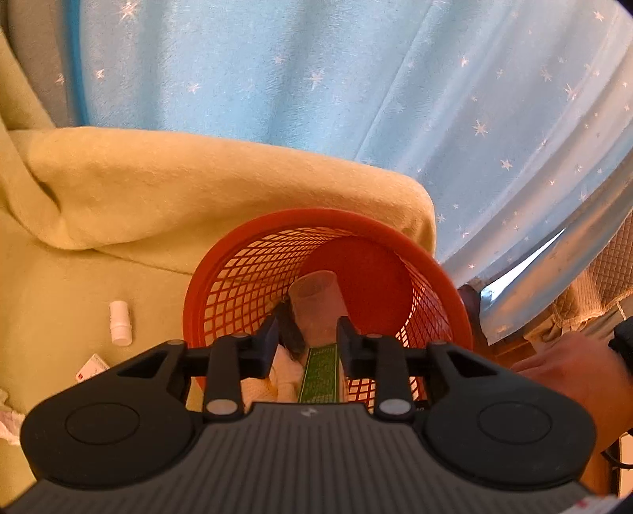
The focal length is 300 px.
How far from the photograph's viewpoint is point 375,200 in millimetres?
321

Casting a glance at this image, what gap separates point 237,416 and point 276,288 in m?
0.273

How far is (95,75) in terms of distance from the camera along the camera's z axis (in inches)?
9.45

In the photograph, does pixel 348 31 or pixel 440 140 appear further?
pixel 440 140

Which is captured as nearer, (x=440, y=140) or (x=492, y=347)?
(x=440, y=140)

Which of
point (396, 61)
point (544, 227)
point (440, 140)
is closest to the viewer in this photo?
point (396, 61)

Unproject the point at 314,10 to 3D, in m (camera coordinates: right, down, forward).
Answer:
(0.001, -0.292, 0.255)

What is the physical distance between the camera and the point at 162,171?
24.9cm

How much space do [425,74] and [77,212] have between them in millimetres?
517

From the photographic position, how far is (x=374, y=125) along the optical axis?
0.424 meters

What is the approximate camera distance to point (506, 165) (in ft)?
1.601

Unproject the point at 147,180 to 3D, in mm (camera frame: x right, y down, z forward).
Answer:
(-164, -78, 251)

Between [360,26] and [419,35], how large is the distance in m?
0.104

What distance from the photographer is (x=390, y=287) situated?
1.083 ft

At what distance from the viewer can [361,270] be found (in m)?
0.335

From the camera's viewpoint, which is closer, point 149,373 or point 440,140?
point 149,373

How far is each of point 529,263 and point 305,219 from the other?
102.8cm

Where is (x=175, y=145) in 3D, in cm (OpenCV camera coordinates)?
(-13.5, -11.2, 25.3)

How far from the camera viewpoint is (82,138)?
0.223 m

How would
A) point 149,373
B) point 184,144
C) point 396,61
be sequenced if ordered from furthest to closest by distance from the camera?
point 396,61
point 184,144
point 149,373

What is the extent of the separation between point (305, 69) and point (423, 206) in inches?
8.98

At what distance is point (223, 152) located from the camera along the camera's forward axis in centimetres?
26.6

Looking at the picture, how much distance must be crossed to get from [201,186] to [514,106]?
0.552m
